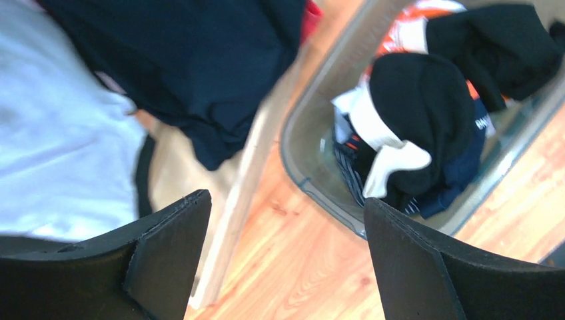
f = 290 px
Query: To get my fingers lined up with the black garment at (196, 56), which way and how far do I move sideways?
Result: I'd say 0.148 m left.
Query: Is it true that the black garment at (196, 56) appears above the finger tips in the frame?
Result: Yes.
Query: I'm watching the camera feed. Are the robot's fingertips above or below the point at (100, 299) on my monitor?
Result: In the frame, the robot's fingertips are above the point at (100, 299).
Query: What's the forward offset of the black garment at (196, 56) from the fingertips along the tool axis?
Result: 0.332 m ahead.
